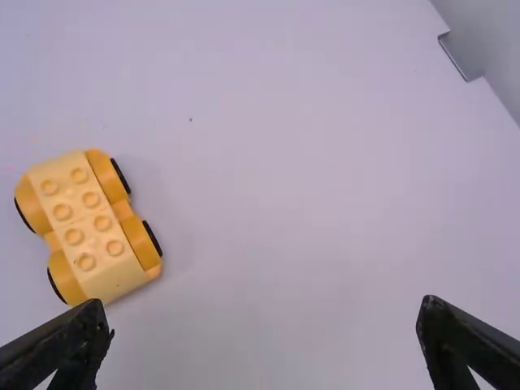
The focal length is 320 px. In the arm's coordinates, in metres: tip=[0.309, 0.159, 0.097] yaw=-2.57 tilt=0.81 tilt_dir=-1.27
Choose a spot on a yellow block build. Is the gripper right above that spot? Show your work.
Yellow block build: pixel (73, 197)
Going straight down, the gripper lands at: (211, 309)
Error right in the picture: about -0.085 m
Error up in the picture: about 0.060 m
Picture right, in the arm's axes = (cos(yaw), sin(yaw)) = (cos(-2.57), sin(-2.57)) = (-0.841, -0.541)
Picture up, in the arm's axes = (-sin(yaw), cos(yaw)) = (0.541, -0.841)
Move = error right * picture right + error up * picture up = -0.085 * (-0.841, -0.541) + 0.060 * (0.541, -0.841) = (0.104, -0.004) m
Target = tip + move = (0.309, 0.159) + (0.104, -0.004) = (0.413, 0.155) m
Length of the move = sqrt(0.104^2 + (-0.004)^2) = 0.104 m
Lined up (within 0.02 m)? 0.104 >= 0.02, so no
